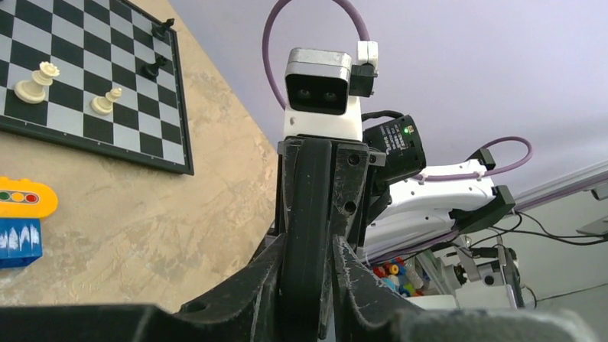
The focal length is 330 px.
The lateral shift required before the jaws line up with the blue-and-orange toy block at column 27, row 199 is 0.28 meters to the left.
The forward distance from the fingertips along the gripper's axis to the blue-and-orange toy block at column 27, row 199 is 0.12 meters.
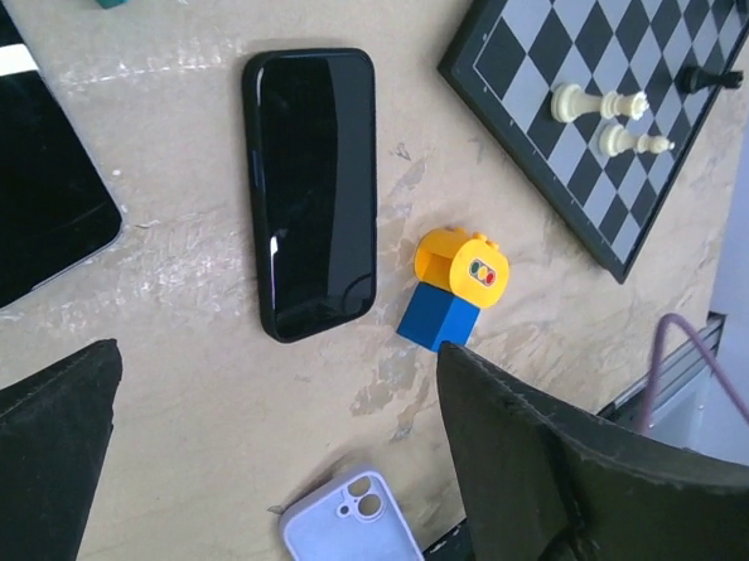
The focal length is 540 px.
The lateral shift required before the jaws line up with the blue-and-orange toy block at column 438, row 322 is 0.09 meters to the right.
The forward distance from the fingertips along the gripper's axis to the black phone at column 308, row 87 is 0.16 meters.
